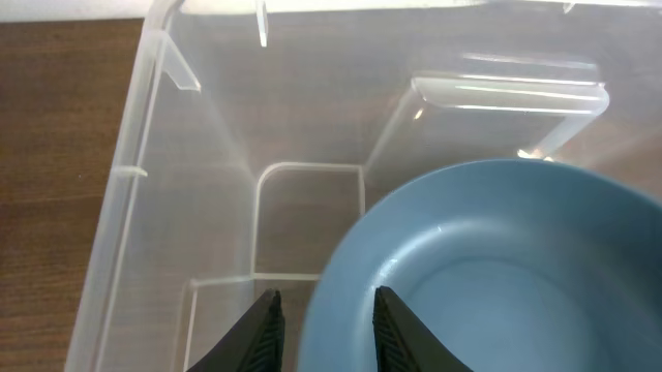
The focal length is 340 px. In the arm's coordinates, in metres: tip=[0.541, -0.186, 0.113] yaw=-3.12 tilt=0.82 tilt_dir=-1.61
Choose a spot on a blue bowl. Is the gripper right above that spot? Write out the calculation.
Blue bowl: pixel (511, 244)
Going straight down, the gripper lands at: (318, 309)
Offset right in the picture ≈ 0.065 m
Offset up in the picture ≈ 0.021 m
Picture right, in the arm's axes = (cos(yaw), sin(yaw)) = (cos(-3.12), sin(-3.12)) = (-1.000, -0.022)
Picture up, in the arm's axes = (-sin(yaw), cos(yaw)) = (0.022, -1.000)
Move = offset right * picture right + offset up * picture up = 0.065 * (-1.000, -0.022) + 0.021 * (0.022, -1.000) = (-0.065, -0.022) m
New position = tip + move = (0.541, -0.186) + (-0.065, -0.022) = (0.476, -0.208) m
Distance to move = sqrt((-0.065)^2 + (-0.022)^2) = 0.069 m
Lined up (within 0.02 m)? 0.069 >= 0.02, so no
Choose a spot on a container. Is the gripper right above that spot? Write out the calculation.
Container: pixel (259, 184)
Going straight down, the gripper lands at: (318, 309)
Offset right in the picture ≈ -0.041 m
Offset up in the picture ≈ 0.079 m
Picture right, in the arm's axes = (cos(yaw), sin(yaw)) = (cos(-3.12), sin(-3.12)) = (-1.000, -0.022)
Picture up, in the arm's axes = (-sin(yaw), cos(yaw)) = (0.022, -1.000)
Move = offset right * picture right + offset up * picture up = -0.041 * (-1.000, -0.022) + 0.079 * (0.022, -1.000) = (0.043, -0.078) m
New position = tip + move = (0.541, -0.186) + (0.043, -0.078) = (0.584, -0.264) m
Distance to move = sqrt(0.043^2 + (-0.078)^2) = 0.089 m
Lined up (within 0.02 m)? 0.089 >= 0.02, so no
